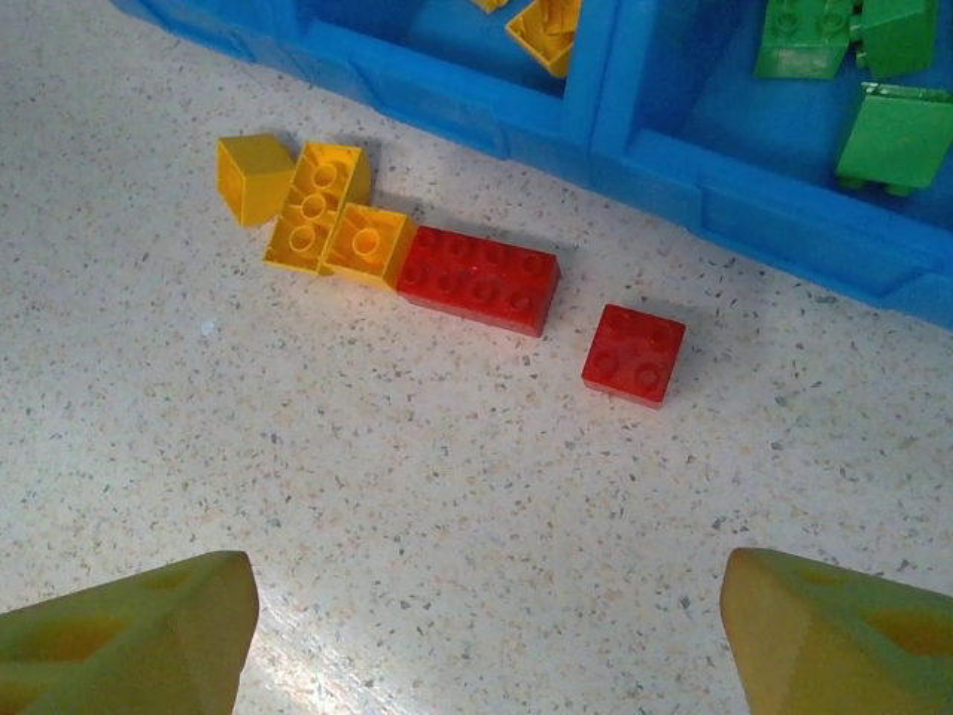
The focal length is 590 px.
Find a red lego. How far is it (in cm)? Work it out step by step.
Pixel: (487, 282)
Opposite edges: (407, 258), (551, 298)
Apparent span = √((551 − 407)² + (298 − 258)²) = 149 px
True span ≈ 6.5 cm
Distance = focal length × true span ÷ apparent span = 590 × 6.5 ÷ 149 = 25.7 cm
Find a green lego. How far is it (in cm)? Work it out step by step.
Pixel: (898, 142)
Opposite edges: (888, 190), (905, 87)
Apparent span = √((905 − 888)² + (190 − 87)²) = 104 px
True span ≈ 3.6 cm
Distance = focal length × true span ÷ apparent span = 590 × 3.6 ÷ 104 = 20.4 cm
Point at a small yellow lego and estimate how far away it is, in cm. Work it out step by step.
Pixel: (256, 164)
Opposite edges: (256, 134), (256, 224)
Apparent span = 224 − 134 = 90 px
True span ≈ 4.5 cm
Distance = focal length × true span ÷ apparent span = 590 × 4.5 ÷ 90 = 29.5 cm
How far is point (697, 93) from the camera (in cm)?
24.8
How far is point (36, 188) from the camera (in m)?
0.354
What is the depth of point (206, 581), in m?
0.078
